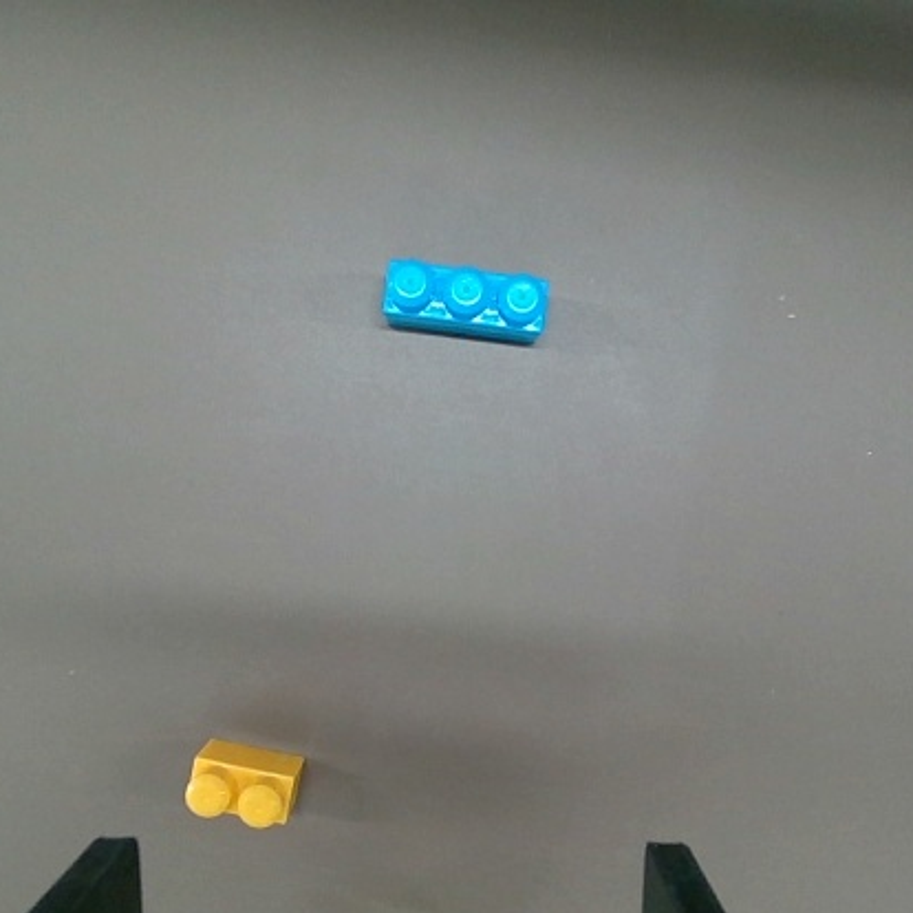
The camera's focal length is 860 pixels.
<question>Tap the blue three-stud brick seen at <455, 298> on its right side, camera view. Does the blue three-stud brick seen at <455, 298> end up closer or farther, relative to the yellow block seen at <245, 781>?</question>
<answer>closer</answer>
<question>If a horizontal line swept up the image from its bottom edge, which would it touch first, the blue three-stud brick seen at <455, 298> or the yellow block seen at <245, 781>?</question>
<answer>the yellow block</answer>
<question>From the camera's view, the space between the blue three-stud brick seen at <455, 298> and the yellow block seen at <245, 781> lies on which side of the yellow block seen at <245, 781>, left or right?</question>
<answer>right</answer>
